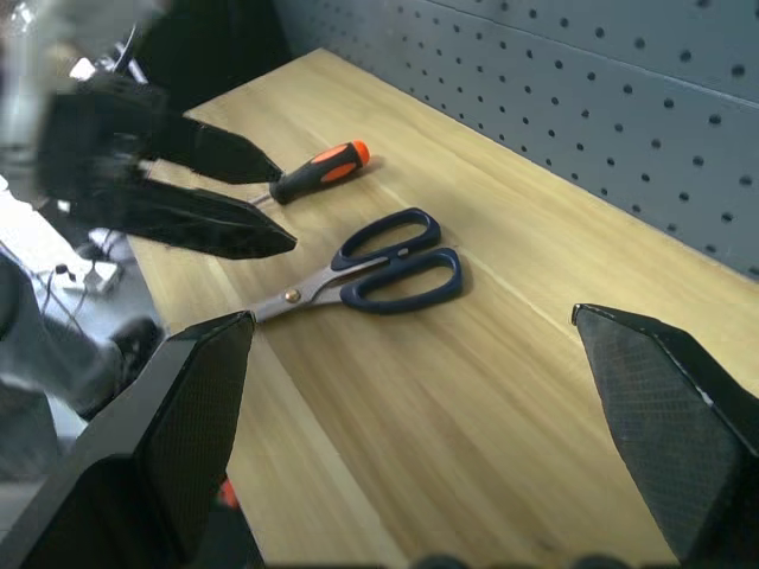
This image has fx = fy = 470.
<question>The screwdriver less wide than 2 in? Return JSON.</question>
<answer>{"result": true}</answer>
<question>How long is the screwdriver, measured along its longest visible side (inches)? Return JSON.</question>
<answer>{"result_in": 3.4}</answer>
